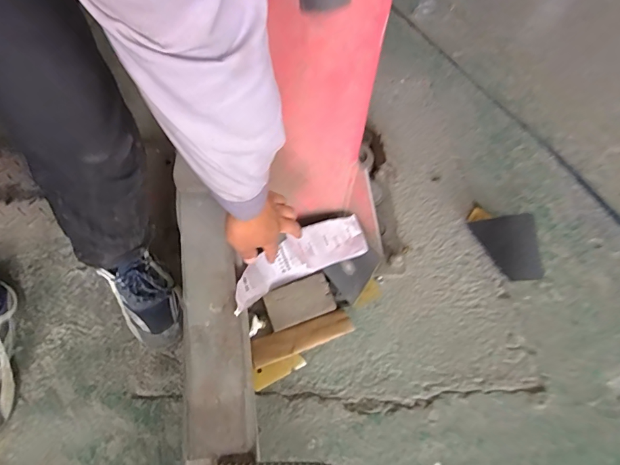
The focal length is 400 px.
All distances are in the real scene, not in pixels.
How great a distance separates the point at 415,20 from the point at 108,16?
1445mm

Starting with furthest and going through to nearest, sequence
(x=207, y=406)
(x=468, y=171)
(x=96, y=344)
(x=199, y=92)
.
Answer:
(x=468, y=171) → (x=96, y=344) → (x=207, y=406) → (x=199, y=92)

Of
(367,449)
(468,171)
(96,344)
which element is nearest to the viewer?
(367,449)

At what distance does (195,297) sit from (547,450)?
63.5 cm

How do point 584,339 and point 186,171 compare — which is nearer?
point 186,171

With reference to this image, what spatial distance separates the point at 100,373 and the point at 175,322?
6.01 inches

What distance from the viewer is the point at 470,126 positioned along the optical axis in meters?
1.14

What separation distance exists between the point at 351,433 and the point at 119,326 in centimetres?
46.1

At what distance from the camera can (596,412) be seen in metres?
0.71

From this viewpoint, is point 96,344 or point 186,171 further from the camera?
point 96,344

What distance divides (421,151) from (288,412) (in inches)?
29.43

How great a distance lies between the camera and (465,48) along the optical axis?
137.8 centimetres

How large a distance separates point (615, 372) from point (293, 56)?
80.6cm

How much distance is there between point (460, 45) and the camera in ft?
4.59

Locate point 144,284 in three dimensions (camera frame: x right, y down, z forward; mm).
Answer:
(-290, 91, 701)

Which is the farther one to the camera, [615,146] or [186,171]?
[615,146]

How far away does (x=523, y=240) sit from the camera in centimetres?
84.7

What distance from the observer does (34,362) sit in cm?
69.8

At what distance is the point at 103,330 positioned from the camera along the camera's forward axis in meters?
0.74

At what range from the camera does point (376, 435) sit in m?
0.66

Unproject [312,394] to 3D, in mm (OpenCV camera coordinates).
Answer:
(5, 280, 693)

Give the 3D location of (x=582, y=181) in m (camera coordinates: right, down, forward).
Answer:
(0.695, -0.130, 1.020)

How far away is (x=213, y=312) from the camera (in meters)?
0.60
